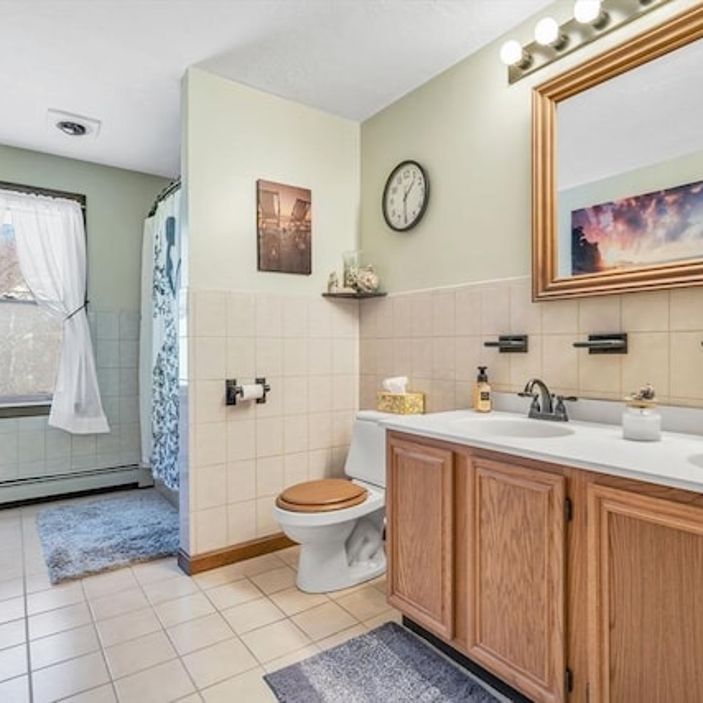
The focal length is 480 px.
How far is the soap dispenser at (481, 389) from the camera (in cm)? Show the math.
Endpoints: (481, 365), (483, 412)
Real span ≈ 20.1 cm
Span in the image = √((483 − 481)² + (412 − 365)²) = 47 px
Depth = focal length × real span ÷ span in the image = 480 × 20.1 ÷ 47 = 205.3 cm
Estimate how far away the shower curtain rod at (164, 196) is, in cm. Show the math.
Endpoints: (181, 179), (147, 215)
Real span ≈ 31.5 cm
Span in the image = √((181 − 147)² + (215 − 179)²) = 50 px
Depth = focal length × real span ÷ span in the image = 480 × 31.5 ÷ 50 = 302.4 cm
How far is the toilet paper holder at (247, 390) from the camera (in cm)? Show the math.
Endpoints: (225, 392), (270, 389)
Real span ≈ 22.7 cm
Span in the image = √((270 − 225)² + (392 − 389)²) = 45 px
Depth = focal length × real span ÷ span in the image = 480 × 22.7 ÷ 45 = 242.1 cm
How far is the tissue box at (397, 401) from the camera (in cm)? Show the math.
Endpoints: (377, 402), (425, 403)
Real span ≈ 23.9 cm
Span in the image = √((425 − 377)² + (403 − 402)²) = 48 px
Depth = focal length × real span ÷ span in the image = 480 × 23.9 ÷ 48 = 239.0 cm
